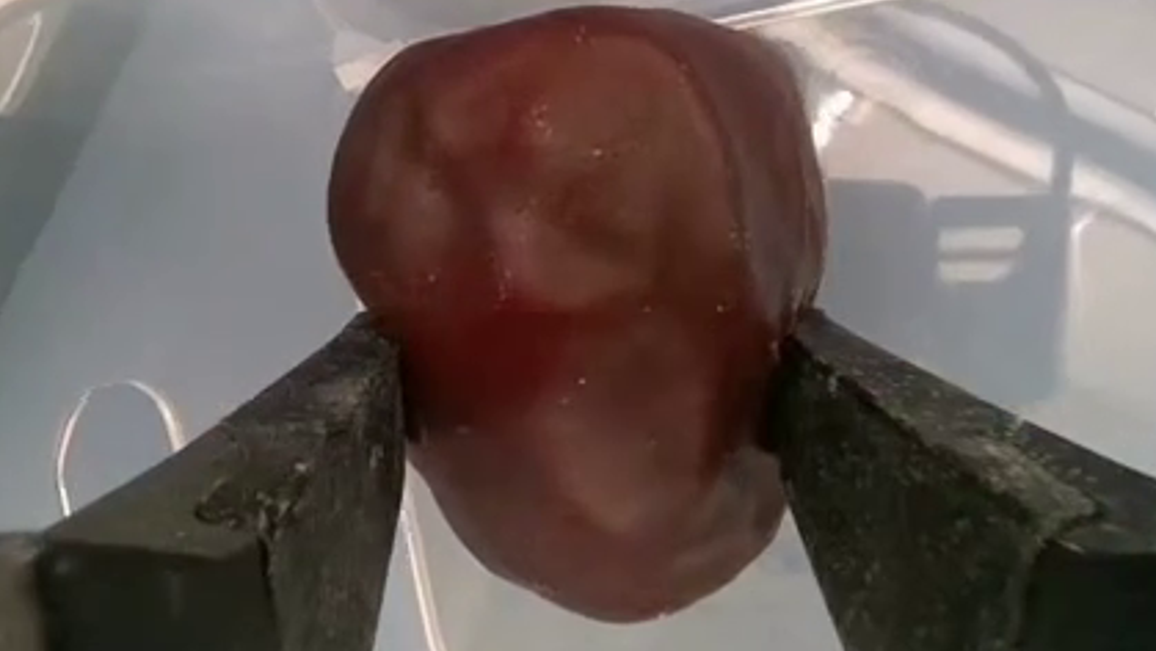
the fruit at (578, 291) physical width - 4.9 centimetres
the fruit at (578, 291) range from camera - 8.5 centimetres
